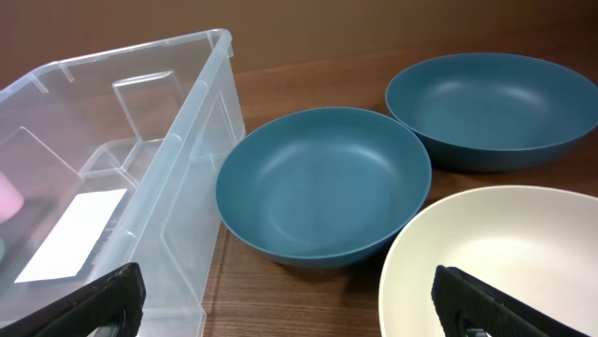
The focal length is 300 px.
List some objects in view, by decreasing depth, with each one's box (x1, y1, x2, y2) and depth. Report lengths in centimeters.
clear plastic bin: [0, 29, 245, 337]; 44.0 cm
blue plastic bowl: [386, 53, 598, 172]; 36.8 cm
blue plastic bowl: [216, 108, 432, 268]; 32.8 cm
white paper: [15, 189, 126, 283]; 32.8 cm
white plastic bowl: [378, 186, 598, 337]; 23.1 cm

